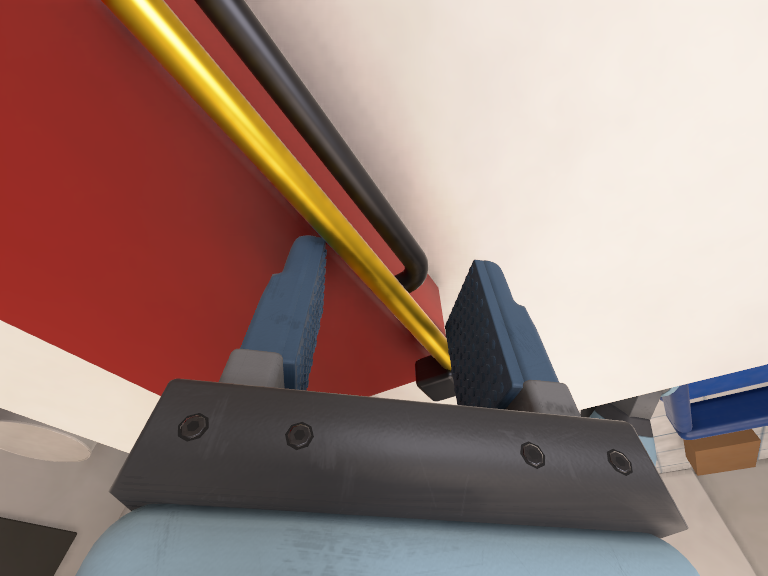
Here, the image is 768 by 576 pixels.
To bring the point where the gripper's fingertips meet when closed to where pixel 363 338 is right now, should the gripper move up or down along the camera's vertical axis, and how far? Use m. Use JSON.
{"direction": "down", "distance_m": 0.027}

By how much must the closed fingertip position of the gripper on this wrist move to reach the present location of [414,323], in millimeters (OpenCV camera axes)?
(9, 14, 2)

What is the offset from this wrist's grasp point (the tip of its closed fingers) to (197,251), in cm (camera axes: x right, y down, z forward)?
(-8.2, -1.5, 1.0)

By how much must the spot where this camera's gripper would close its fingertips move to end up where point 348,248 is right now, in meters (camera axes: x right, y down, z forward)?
(-0.015, -0.012, -0.023)

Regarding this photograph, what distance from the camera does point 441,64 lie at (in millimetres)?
158

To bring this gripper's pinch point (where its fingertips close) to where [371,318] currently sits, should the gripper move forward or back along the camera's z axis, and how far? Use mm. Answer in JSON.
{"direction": "forward", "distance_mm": 37}

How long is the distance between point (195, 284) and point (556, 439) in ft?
0.500

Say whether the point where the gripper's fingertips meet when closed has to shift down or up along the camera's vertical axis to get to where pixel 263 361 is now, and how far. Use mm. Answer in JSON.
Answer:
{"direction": "down", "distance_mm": 17}

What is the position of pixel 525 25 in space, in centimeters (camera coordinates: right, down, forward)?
(6.2, -11.6, 14.8)

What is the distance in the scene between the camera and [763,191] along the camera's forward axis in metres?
0.199

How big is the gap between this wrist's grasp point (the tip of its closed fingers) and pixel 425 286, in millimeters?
97

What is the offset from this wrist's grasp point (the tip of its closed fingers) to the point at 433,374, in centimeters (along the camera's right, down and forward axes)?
(2.0, 4.1, 2.6)

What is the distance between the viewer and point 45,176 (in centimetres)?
12.0

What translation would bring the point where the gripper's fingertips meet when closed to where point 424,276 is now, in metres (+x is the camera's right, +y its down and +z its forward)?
(0.014, -0.004, 0.007)

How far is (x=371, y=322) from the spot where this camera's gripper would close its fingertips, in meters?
0.044

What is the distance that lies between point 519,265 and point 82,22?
238 mm

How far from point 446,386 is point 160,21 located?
15.5 centimetres

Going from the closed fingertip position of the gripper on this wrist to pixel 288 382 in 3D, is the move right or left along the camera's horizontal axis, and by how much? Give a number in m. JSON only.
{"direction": "left", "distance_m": 0.027}

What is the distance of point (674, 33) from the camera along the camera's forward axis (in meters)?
0.149

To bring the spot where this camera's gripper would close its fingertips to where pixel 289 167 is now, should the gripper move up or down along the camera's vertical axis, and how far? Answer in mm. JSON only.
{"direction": "up", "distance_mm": 33}
